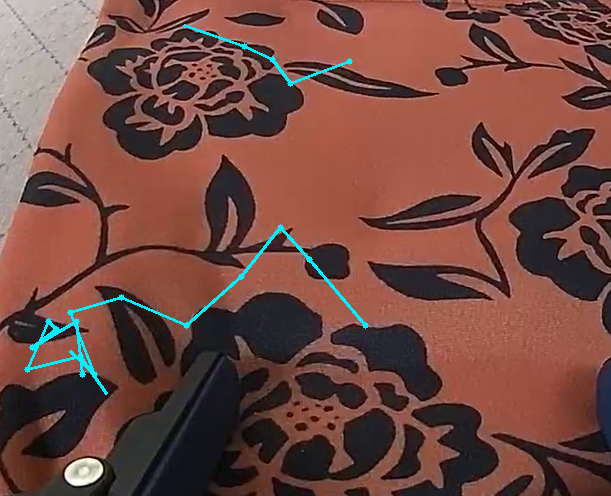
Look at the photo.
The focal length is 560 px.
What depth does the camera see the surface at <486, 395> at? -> Roughly 109 mm.
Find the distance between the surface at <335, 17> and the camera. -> Roughly 216 mm.
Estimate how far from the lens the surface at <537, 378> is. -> Roughly 110 mm.
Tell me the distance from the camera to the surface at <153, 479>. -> Roughly 78 mm.
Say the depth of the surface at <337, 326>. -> Roughly 122 mm.
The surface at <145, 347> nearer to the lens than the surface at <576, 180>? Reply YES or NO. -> YES.
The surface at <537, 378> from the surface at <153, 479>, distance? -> Roughly 80 mm.
